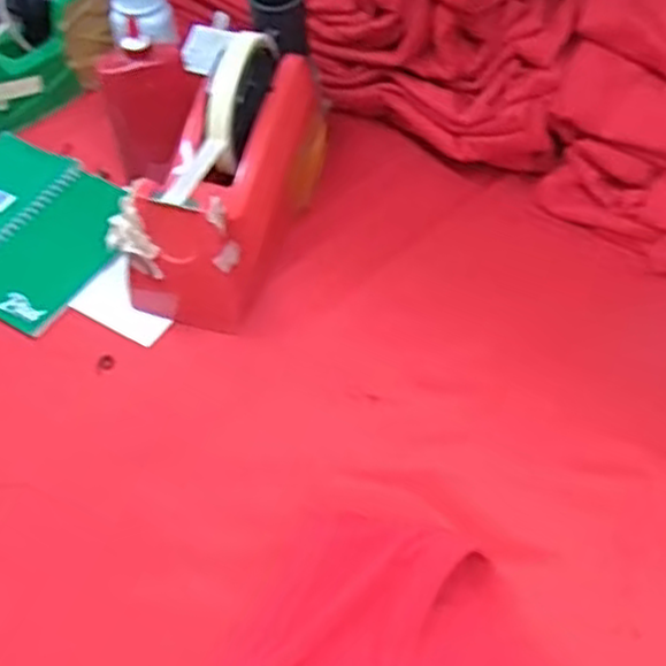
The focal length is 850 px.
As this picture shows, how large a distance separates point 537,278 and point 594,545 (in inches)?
7.60

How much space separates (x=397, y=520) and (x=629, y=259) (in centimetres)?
25.6

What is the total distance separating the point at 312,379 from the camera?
0.509 m

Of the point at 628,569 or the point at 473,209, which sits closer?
the point at 628,569

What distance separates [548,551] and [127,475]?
0.228 metres

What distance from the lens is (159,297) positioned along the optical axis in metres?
0.539

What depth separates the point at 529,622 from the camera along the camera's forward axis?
39.6 cm

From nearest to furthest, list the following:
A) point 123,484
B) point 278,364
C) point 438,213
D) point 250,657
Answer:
point 250,657
point 123,484
point 278,364
point 438,213

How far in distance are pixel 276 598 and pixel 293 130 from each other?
0.299 metres

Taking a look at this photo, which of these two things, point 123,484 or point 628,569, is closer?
point 628,569

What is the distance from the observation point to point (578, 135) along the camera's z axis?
566 mm

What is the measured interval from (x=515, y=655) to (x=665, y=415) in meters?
0.180

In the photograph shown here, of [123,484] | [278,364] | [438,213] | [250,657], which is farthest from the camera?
[438,213]

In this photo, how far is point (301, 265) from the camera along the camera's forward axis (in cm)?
56.7

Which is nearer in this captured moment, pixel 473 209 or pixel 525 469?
pixel 525 469

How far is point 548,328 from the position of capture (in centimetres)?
53.6

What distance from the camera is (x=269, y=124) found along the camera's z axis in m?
0.540

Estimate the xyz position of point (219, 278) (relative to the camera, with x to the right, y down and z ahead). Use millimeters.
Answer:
(-67, -32, 500)

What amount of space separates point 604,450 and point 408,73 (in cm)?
29.7

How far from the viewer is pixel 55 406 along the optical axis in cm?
49.8

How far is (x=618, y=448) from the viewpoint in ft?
1.567

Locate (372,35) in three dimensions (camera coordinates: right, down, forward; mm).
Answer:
(27, -209, 604)

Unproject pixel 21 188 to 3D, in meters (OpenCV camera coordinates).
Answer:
(-0.230, -0.107, 0.621)
